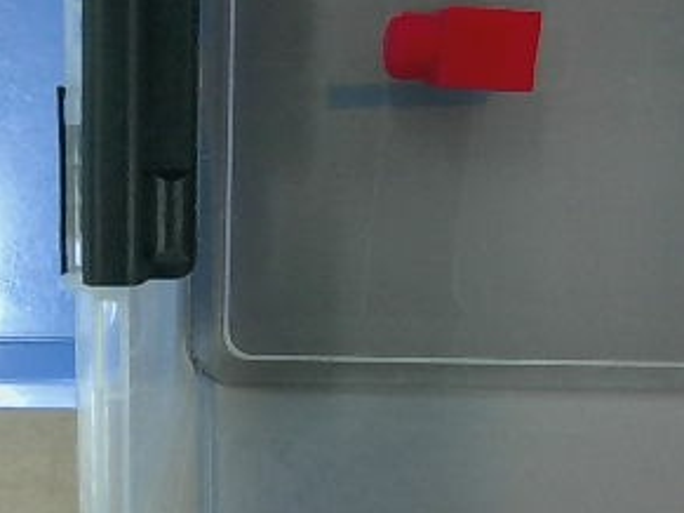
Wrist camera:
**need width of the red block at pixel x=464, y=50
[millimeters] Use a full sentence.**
The physical width of the red block at pixel x=464, y=50 comes out to 31 mm.

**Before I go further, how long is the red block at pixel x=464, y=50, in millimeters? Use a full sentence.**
In the real world, the longest dimension of the red block at pixel x=464, y=50 is about 59 mm.

